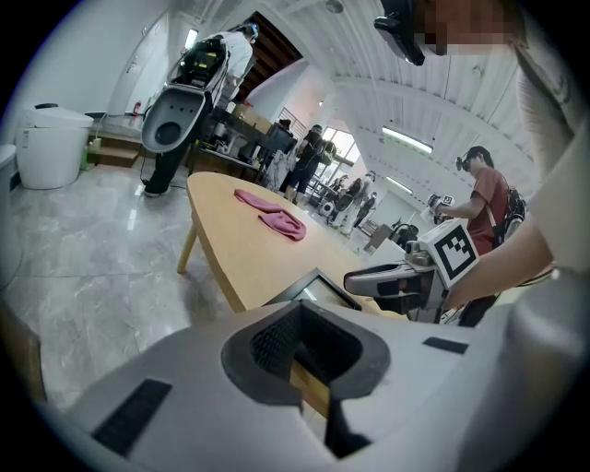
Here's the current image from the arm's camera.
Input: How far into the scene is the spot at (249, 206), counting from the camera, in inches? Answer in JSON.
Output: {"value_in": 14.1}
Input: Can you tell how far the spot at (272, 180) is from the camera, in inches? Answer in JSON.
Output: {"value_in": 92.3}
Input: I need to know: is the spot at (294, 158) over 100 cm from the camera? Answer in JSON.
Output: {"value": true}
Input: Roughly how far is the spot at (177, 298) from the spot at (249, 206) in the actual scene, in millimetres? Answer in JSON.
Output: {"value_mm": 478}
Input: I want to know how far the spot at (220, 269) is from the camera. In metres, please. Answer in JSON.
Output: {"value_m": 0.156}
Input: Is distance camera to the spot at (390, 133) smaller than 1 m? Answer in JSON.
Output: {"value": false}
